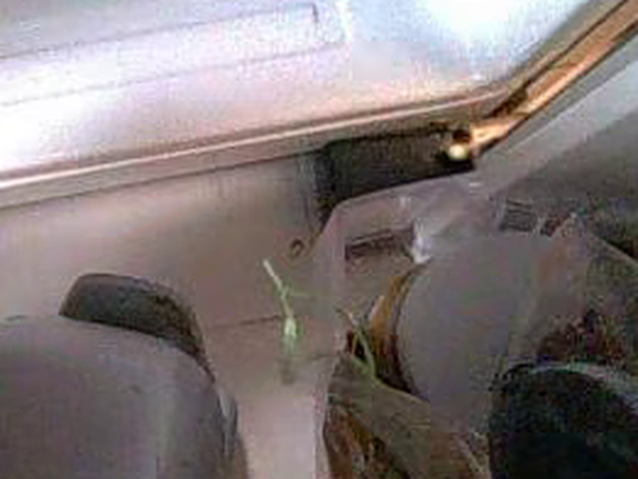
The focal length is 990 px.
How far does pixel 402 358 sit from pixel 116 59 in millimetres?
214

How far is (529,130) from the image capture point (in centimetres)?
36.2

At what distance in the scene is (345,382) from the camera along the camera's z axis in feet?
1.122

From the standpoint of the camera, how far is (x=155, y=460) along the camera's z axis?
0.497 feet

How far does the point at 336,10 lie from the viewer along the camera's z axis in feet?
1.597

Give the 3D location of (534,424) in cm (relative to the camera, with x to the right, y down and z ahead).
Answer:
(2.0, 1.8, 9.7)

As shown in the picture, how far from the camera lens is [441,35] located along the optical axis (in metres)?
0.487

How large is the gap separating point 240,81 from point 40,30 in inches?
3.95

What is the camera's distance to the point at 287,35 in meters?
0.484

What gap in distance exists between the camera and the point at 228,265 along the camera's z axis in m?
0.585

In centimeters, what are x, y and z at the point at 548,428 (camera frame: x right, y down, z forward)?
(2.1, 1.8, 9.4)

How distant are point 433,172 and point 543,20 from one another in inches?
4.64

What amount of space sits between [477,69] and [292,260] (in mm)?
165

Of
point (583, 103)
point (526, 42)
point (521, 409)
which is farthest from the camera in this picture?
point (526, 42)

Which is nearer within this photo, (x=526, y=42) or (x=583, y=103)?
(x=583, y=103)

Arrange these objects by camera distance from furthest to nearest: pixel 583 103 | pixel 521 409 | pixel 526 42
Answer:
pixel 526 42 > pixel 583 103 > pixel 521 409

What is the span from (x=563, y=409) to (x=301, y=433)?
1.642ft

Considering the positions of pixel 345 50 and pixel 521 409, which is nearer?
pixel 521 409

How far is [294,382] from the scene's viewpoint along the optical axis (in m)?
0.584

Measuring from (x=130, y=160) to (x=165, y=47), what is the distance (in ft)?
0.184

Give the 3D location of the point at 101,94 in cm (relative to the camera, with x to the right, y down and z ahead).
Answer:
(-10.5, -7.0, 47.4)

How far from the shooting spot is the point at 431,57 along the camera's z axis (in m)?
0.486
